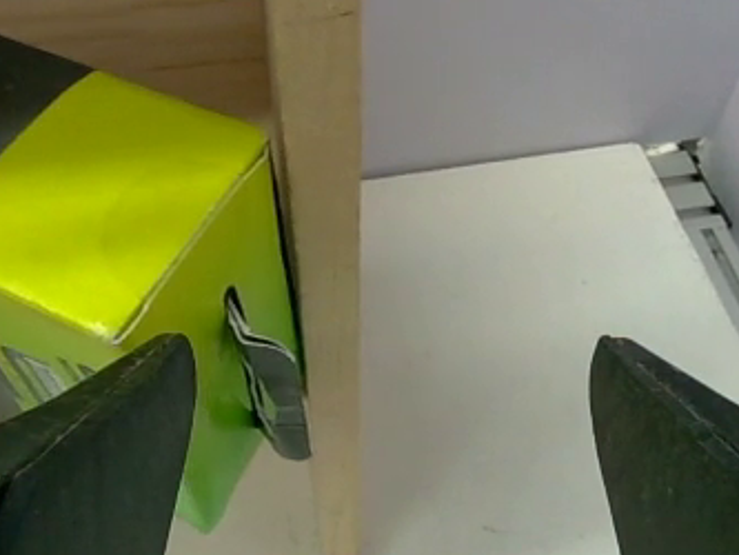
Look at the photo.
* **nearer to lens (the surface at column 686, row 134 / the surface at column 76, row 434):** The surface at column 76, row 434.
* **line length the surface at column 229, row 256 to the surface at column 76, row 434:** 7.9cm.
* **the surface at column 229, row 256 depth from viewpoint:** 17.6cm.
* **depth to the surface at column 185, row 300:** 16.5cm.
